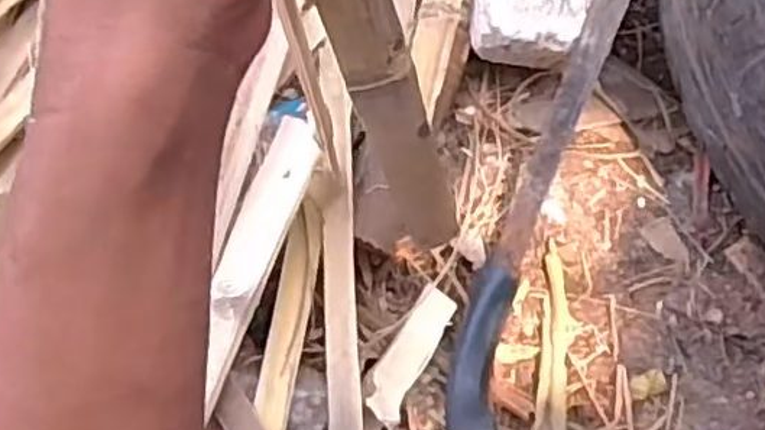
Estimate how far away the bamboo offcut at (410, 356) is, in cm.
59.6
